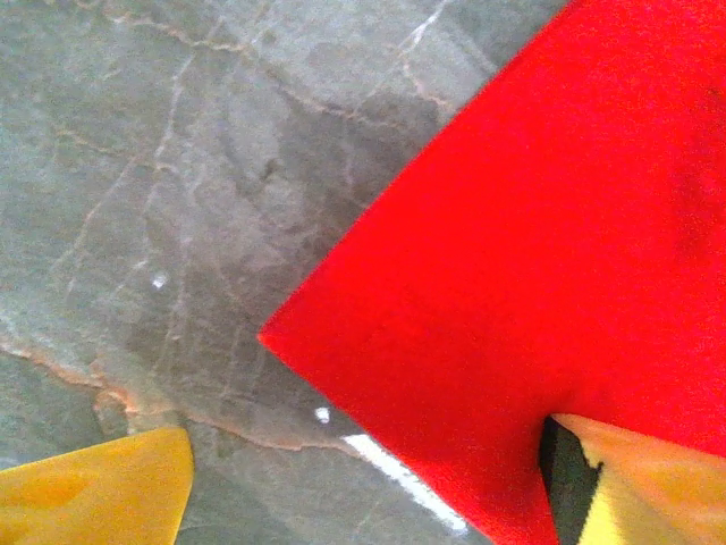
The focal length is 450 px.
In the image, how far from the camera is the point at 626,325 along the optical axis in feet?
0.289

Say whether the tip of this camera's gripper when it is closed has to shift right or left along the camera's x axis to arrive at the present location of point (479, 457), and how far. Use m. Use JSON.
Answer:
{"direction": "right", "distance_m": 0.024}

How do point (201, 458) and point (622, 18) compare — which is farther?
point (201, 458)

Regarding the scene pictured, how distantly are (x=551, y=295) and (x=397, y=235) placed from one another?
0.106 feet

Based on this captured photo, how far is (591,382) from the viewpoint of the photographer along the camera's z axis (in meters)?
0.091

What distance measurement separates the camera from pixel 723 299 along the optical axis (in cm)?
8.7

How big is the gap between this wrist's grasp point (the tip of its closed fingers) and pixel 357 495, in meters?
0.015

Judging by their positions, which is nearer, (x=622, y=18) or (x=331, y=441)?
(x=622, y=18)

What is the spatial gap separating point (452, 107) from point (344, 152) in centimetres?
2.1

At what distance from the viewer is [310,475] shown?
0.097 metres

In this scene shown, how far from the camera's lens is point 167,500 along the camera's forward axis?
3.30 inches

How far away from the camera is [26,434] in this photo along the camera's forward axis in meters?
0.094

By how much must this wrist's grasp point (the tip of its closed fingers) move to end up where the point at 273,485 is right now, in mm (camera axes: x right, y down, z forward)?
(-20, 12, 4)

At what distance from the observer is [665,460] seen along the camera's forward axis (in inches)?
2.75

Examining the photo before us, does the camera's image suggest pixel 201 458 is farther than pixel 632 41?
Yes

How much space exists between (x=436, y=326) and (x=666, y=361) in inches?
1.90

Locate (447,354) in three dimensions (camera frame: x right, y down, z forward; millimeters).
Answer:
(18, 16, 88)

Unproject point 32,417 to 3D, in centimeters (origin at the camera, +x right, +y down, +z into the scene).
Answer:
(-6.9, 3.0, 9.3)

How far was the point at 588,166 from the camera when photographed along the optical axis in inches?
3.17

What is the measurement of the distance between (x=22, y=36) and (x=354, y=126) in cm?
5.9

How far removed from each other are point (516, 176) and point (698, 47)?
37mm

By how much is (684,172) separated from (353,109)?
2.43 inches

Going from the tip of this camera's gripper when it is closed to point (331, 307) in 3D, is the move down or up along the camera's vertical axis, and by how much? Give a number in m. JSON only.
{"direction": "up", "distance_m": 0.028}

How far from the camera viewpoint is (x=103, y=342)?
0.089m

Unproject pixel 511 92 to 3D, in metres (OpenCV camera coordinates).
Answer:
(0.027, -0.032, 0.077)
